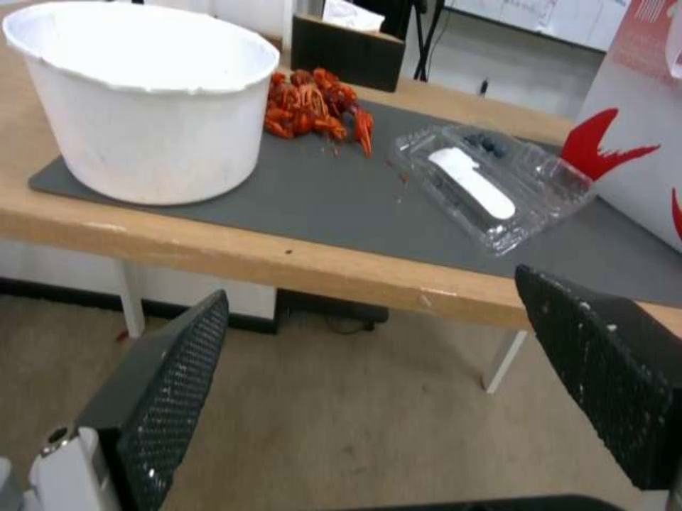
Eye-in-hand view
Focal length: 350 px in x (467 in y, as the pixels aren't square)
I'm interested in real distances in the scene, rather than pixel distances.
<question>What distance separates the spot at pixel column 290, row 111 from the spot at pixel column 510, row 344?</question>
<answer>102.2 centimeters</answer>
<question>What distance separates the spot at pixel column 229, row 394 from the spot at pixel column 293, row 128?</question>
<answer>80.5 centimeters</answer>
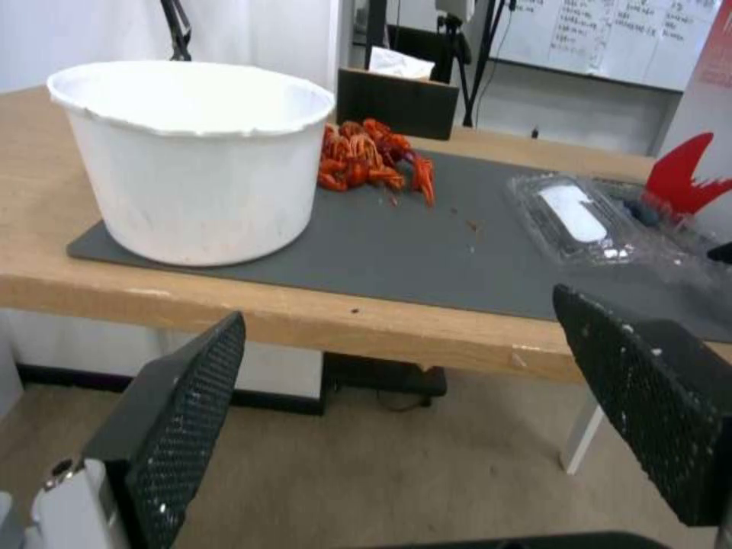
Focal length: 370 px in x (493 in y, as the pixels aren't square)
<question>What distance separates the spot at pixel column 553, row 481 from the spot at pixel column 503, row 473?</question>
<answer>15.8 centimeters</answer>
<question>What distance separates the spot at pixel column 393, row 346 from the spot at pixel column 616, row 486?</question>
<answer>126.9 centimeters</answer>
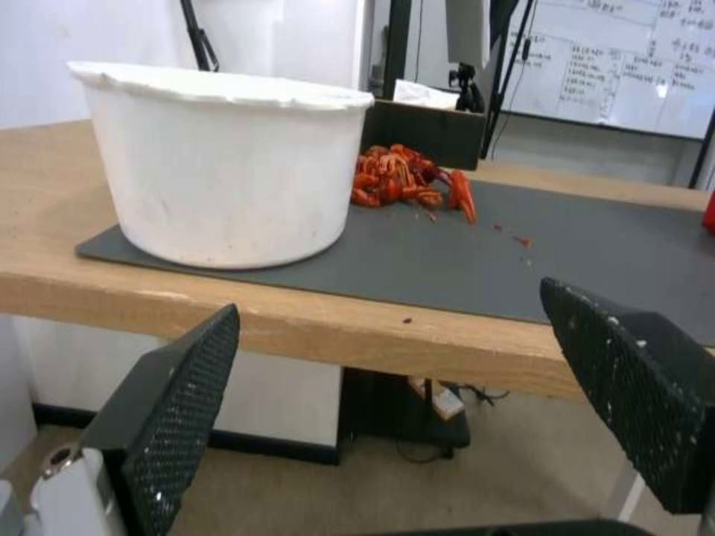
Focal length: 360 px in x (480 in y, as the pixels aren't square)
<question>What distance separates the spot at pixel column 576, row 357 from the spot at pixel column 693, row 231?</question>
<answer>56.3 centimeters</answer>
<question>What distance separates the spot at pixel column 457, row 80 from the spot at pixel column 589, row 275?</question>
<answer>180.5 centimeters</answer>
